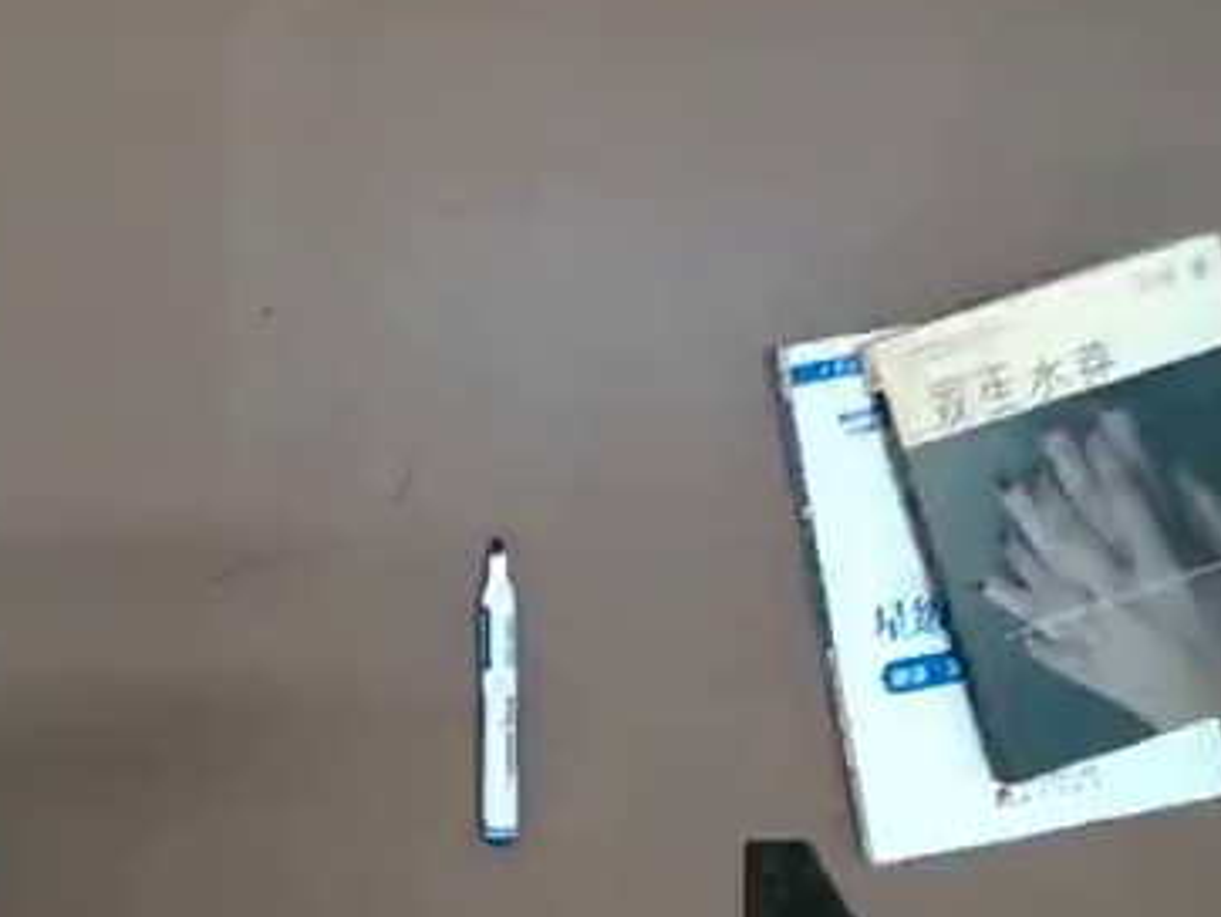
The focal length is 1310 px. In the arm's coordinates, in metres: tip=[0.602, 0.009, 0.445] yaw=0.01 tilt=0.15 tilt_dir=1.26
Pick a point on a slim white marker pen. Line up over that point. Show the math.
Slim white marker pen: at (494, 608)
Spot straight below the gripper: (383, 539)
Error right in the image ~ 0.050 m
Error up in the image ~ -0.031 m
Image right, in the arm's axes = (cos(yaw), sin(yaw)) = (cos(0.01), sin(0.01)) = (1.000, 0.010)
Image up, in the arm's axes = (-sin(yaw), cos(yaw)) = (-0.010, 1.000)
Move = error right * image right + error up * image up = 0.050 * (1.000, 0.010) + (-0.031) * (-0.010, 1.000) = (0.050, -0.030) m
Target = tip + move = (0.602, 0.009) + (0.050, -0.030) = (0.652, -0.021) m
Distance to move = sqrt(0.050**2 + (-0.030)**2) = 0.058 m
Lined up to begin with (within 0.02 m)? 0.058 >= 0.02, so no
